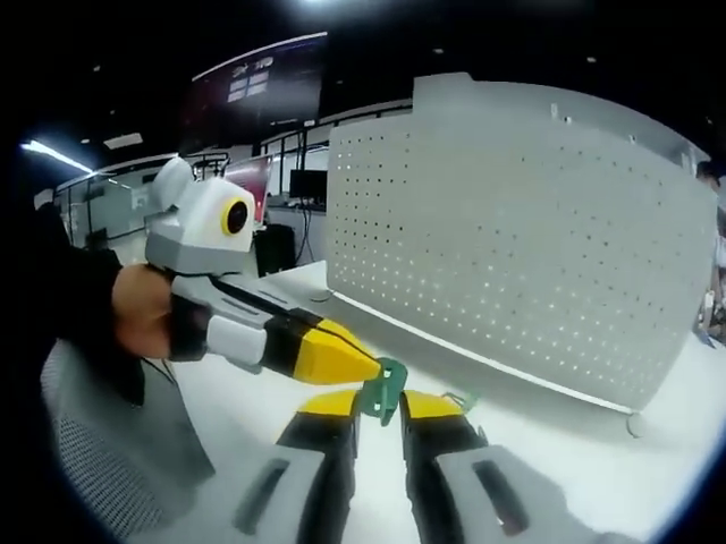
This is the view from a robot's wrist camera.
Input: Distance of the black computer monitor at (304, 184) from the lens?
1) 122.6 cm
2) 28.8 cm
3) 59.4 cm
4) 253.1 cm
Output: 4
